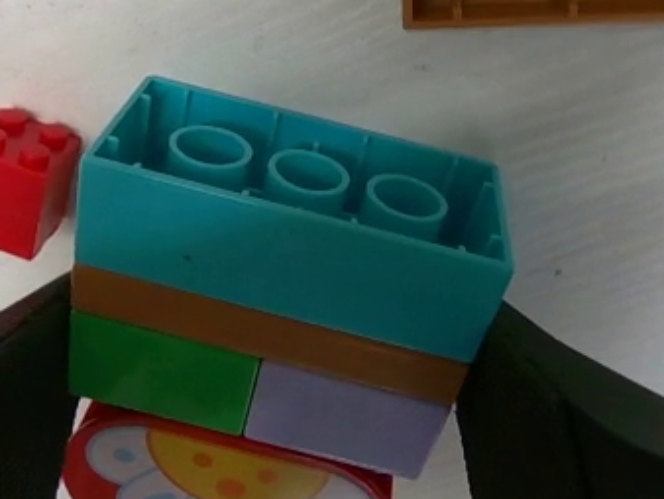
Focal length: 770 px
<question>The length of the lilac plastic brick at 311,413 is what?</question>
<answer>3.1 cm</answer>
<question>What's the z-distance of the lilac plastic brick at 311,413 from the camera?</question>
<answer>12.7 cm</answer>
